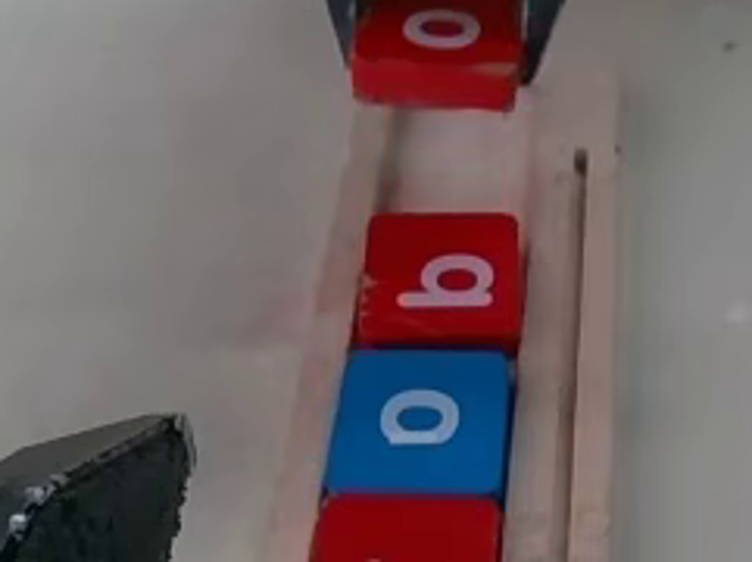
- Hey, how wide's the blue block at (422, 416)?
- ~1.2 inches
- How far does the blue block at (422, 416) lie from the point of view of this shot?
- ~8.5 inches
